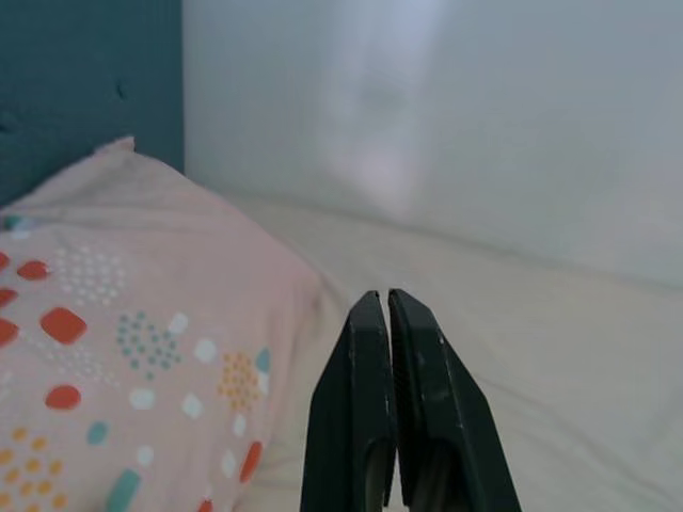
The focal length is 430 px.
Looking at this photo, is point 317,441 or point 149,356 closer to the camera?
point 317,441

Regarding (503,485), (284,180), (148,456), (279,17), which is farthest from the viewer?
(284,180)

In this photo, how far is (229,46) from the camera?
0.82 meters

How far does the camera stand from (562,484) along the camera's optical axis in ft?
1.69

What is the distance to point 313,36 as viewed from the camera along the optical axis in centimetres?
80.6

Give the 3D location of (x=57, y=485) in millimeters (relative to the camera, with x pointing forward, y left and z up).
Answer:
(279, 187, -153)

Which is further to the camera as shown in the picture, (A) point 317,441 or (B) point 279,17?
(B) point 279,17

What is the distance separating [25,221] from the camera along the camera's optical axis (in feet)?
1.37

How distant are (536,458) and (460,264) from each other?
0.42 metres

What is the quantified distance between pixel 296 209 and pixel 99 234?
0.54 metres

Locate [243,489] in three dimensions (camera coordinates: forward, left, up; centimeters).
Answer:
(42.8, 9.9, -23.7)

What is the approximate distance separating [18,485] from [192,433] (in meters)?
0.12

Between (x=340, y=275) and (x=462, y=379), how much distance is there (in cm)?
70.6

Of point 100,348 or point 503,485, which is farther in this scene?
point 100,348

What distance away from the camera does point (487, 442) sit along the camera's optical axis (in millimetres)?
68

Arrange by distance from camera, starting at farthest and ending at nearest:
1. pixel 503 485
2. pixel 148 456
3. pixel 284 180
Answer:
pixel 284 180 → pixel 148 456 → pixel 503 485

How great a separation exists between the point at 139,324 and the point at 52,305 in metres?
0.07

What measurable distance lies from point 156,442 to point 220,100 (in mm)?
707

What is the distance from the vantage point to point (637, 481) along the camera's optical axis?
1.764ft

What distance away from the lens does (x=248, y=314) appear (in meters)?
0.48

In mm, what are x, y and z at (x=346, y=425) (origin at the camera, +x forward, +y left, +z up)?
(70, 0, -28)

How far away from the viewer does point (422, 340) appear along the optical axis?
0.08 meters

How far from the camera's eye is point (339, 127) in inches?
34.56
